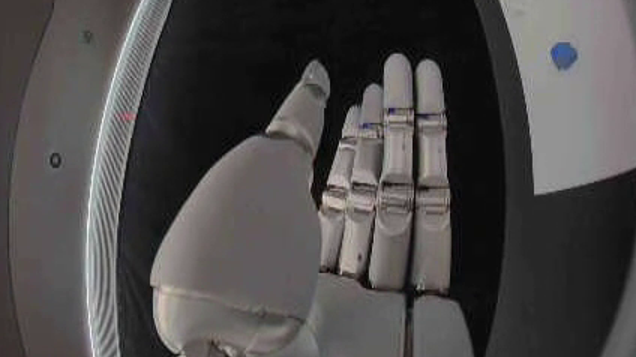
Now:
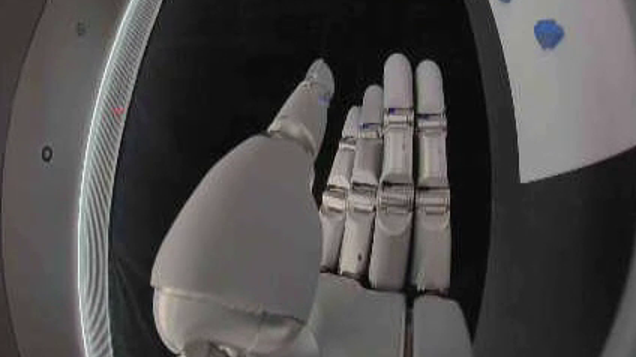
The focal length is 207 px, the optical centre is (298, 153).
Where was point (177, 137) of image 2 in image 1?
[187, 143]
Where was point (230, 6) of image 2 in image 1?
[238, 13]
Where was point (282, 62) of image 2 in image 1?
[292, 68]
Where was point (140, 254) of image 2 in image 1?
[148, 259]
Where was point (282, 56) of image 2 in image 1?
[292, 62]
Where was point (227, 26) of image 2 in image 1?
[236, 32]
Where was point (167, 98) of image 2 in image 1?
[176, 104]
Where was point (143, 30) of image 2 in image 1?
[151, 36]
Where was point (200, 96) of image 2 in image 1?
[209, 103]
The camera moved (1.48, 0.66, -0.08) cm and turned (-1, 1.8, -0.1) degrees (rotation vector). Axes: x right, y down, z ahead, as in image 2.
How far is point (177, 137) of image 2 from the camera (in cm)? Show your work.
In image 1: (187, 143)
Lens distortion: too large to triangulate
Depth ≈ 82.8 cm
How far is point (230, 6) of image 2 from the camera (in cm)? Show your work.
In image 1: (238, 13)
Lens distortion: too large to triangulate
Depth ≈ 92.9 cm
